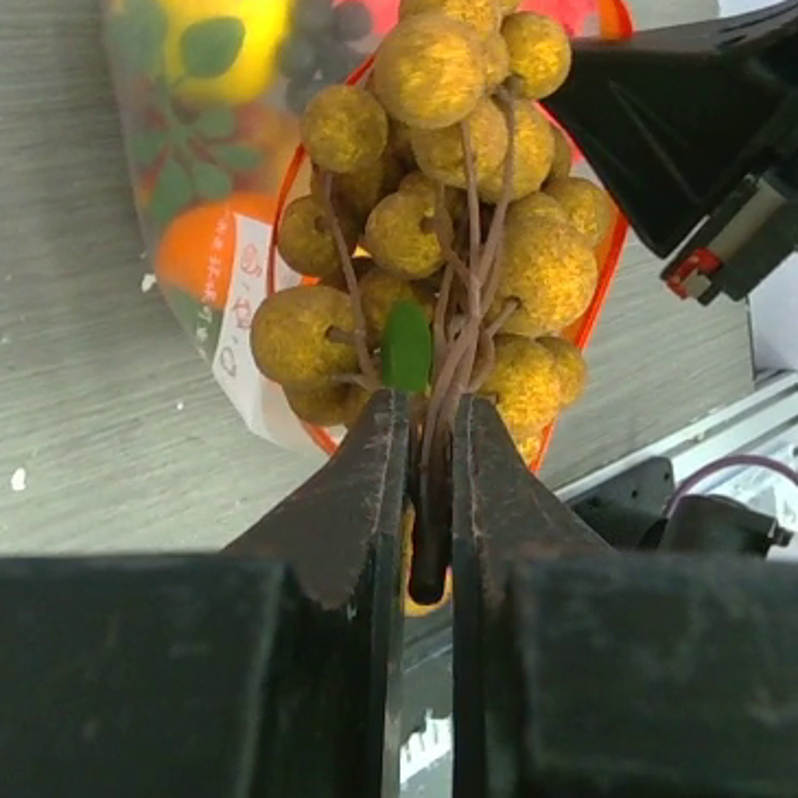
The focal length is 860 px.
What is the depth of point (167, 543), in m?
0.422
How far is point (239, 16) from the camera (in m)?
0.313
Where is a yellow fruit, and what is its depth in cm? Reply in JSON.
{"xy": [427, 66], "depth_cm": 16.2}
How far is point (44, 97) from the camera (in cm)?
38.0
